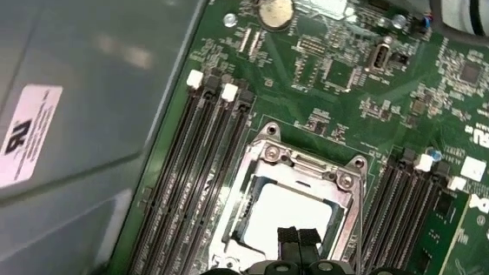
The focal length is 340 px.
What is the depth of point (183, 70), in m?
0.205
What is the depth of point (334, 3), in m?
0.205
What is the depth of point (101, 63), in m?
0.121
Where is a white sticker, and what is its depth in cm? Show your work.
Position in the image: (38, 99)
Opposite edges: (7, 185), (43, 85)
Size in the image = √((43 − 7)² + (185 − 85)²) = 106 px
Actual size ≈ 3.0 cm
Distance from the camera = focal length × actual size ÷ size in the image = 340 × 3.0 ÷ 106 = 9.6 cm
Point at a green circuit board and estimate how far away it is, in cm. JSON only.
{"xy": [338, 108], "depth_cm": 20.6}
